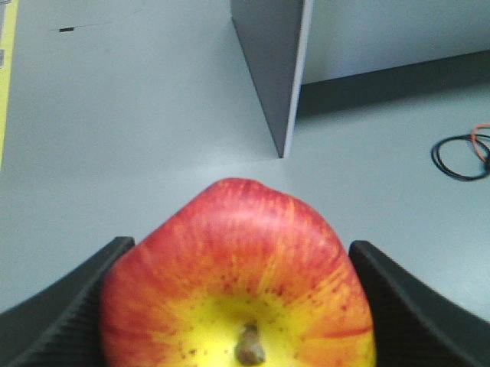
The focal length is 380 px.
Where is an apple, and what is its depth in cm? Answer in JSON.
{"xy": [246, 280], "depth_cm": 8.8}
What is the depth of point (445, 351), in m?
0.069
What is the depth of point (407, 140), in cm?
133.2
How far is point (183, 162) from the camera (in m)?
1.296
